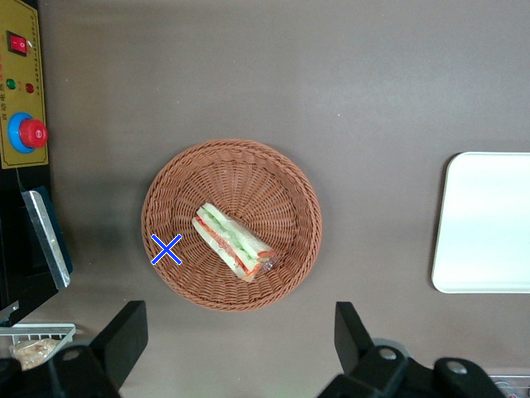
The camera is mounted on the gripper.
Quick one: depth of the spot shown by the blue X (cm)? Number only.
55.2
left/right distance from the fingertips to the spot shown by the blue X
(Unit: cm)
left by 15.8
